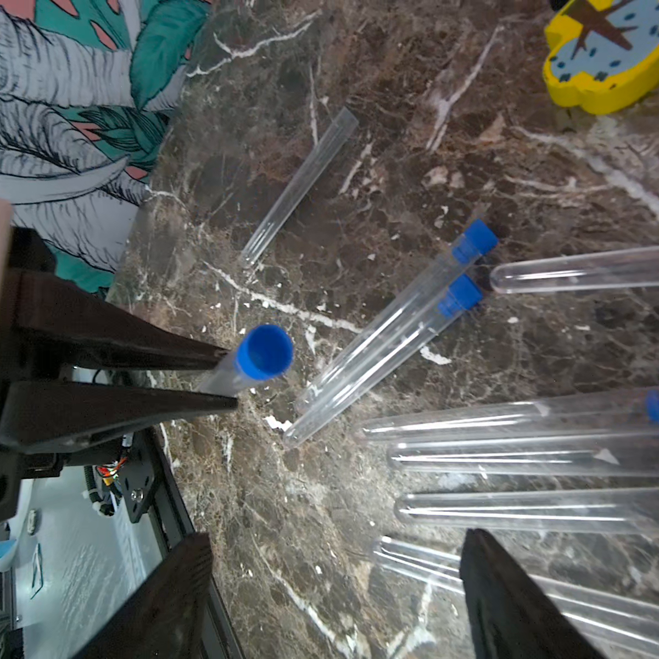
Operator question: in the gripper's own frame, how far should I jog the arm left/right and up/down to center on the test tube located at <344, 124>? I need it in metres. The alignment correction needed for the test tube located at <344, 124> in the tool frame is 0.008 m to the right and 0.098 m up.
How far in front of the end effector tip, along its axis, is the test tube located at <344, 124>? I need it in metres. That'd be 0.250 m.
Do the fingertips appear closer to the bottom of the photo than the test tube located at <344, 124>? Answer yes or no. Yes.
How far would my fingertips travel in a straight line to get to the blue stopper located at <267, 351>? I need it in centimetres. Around 5.4 cm to the blue stopper located at <267, 351>.
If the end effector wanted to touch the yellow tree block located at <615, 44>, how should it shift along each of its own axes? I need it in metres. In the end effector's own frame, reaching the yellow tree block located at <615, 44> takes a move of 0.120 m to the right, 0.123 m up and 0.132 m forward.
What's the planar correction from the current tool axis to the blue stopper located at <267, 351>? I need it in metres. The alignment correction needed for the blue stopper located at <267, 351> in the gripper's frame is 0.020 m to the left and 0.034 m up.
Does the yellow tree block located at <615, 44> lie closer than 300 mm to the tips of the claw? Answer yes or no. yes
